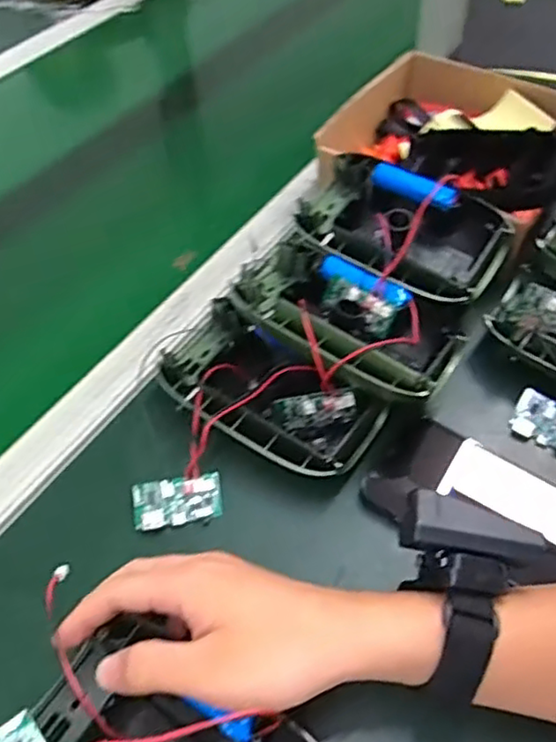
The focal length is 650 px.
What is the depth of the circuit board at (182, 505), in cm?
43.1
